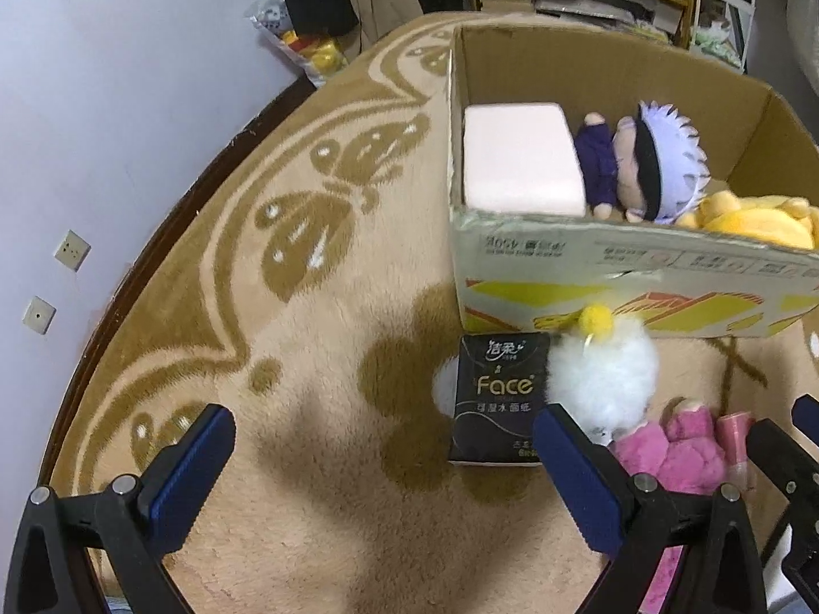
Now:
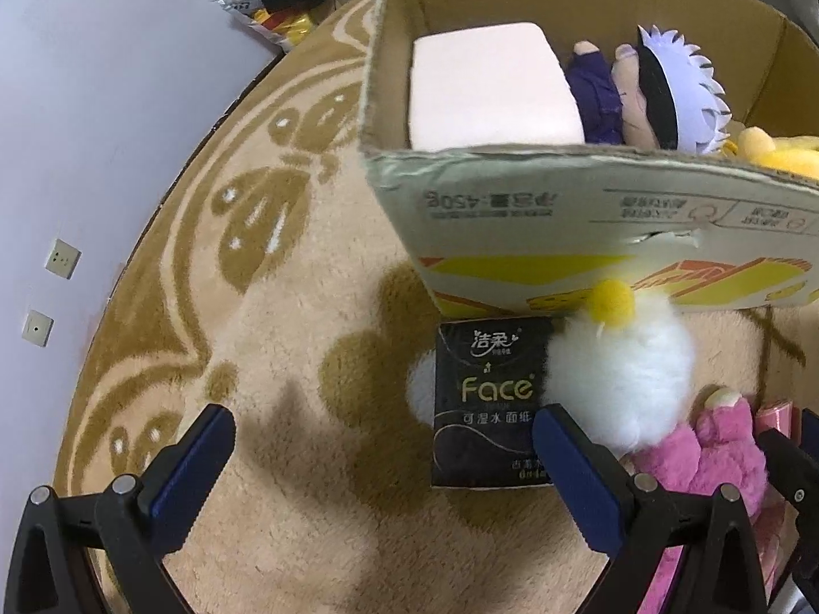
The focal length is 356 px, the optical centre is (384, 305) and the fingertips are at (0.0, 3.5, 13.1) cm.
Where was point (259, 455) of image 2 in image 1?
[301, 437]
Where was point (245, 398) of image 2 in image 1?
[288, 390]
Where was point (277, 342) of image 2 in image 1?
[320, 344]
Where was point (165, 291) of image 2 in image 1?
[204, 291]
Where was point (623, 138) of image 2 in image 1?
[617, 195]
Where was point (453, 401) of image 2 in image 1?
[470, 394]
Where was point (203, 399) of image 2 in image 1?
[246, 389]
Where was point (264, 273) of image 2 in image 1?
[309, 284]
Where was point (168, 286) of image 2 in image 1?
[208, 287]
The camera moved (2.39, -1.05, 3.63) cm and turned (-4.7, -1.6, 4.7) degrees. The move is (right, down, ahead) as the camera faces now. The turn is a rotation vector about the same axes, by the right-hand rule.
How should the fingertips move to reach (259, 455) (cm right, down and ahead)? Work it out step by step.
Match in image 1: (301, 437)
Lens distortion: too large to triangulate
Depth ≈ 15.4 cm
Right of the camera ≈ -6.0 cm
Down from the camera ≈ 7.3 cm
From the fingertips = (right, down, depth) - fingertips = (-6.0, 7.3, 15.4) - (0.0, 3.5, 13.1) = (-6.0, 3.8, 2.3) cm
If I closed now, would that point be between the fingertips? no
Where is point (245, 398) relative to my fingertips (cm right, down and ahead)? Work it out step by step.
Match in image 1: (288, 390)
Lens distortion: too large to triangulate
Depth ≈ 16.8 cm
Right of the camera ≈ -7.1 cm
Down from the camera ≈ 4.8 cm
From the fingertips = (right, down, depth) - fingertips = (-7.1, 4.8, 16.8) - (0.0, 3.5, 13.1) = (-7.1, 1.3, 3.7) cm
If I closed now, would that point be between the fingertips? no
